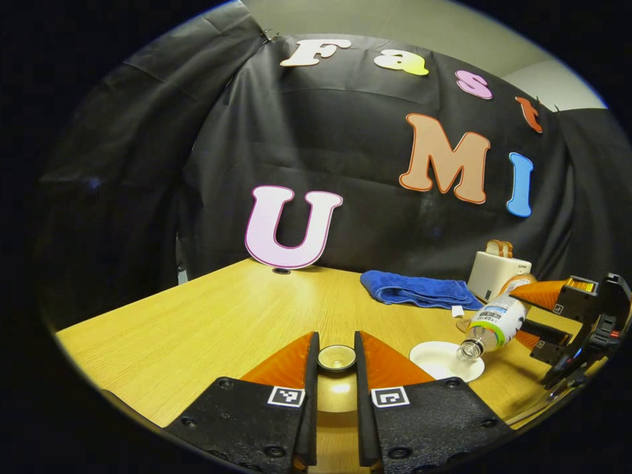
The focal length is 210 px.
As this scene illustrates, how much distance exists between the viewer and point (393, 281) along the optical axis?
509mm

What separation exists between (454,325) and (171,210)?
93.9 cm

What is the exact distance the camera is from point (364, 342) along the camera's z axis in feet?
0.451

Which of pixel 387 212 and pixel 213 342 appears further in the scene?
pixel 387 212

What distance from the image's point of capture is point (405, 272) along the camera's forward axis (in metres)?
0.691

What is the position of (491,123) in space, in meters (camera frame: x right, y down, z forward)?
(0.692, -0.546, 0.508)

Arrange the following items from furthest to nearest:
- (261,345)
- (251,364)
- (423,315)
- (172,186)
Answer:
1. (172,186)
2. (423,315)
3. (261,345)
4. (251,364)

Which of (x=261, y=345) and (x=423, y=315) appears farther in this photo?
(x=423, y=315)

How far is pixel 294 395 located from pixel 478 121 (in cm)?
99.6

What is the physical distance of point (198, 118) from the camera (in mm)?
588

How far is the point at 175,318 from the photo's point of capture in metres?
0.253

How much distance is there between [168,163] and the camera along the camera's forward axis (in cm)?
56.1

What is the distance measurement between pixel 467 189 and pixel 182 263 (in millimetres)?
1137

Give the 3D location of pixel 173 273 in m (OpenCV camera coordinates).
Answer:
(-0.576, 0.157, 0.694)

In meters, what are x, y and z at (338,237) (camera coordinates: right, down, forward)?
(0.077, 0.004, 0.718)

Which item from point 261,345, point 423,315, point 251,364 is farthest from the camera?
point 423,315

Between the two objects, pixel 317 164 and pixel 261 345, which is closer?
pixel 261 345

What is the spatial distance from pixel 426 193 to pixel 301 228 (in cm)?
45.6

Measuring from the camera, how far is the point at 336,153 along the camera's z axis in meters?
0.672

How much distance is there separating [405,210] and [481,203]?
1.034 ft

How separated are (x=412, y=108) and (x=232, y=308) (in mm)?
884

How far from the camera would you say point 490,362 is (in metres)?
0.173

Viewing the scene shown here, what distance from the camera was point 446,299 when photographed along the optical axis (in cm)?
44.3
